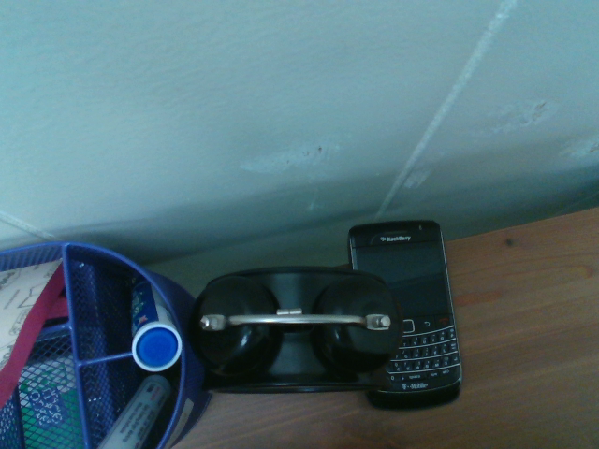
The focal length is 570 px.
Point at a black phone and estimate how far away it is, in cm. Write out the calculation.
Pixel: (402, 252)
Edges: (394, 221), (418, 407)
Size in the image = sqrt((418 - 394)^2 + (407 - 221)^2) = 188 px
Real size: about 11.1 cm
Distance = focal length * real size / size in the image = 570 * 11.1 / 188 = 33.7 cm
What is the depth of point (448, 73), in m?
0.201
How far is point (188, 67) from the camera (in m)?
0.156
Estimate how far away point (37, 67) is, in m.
0.140
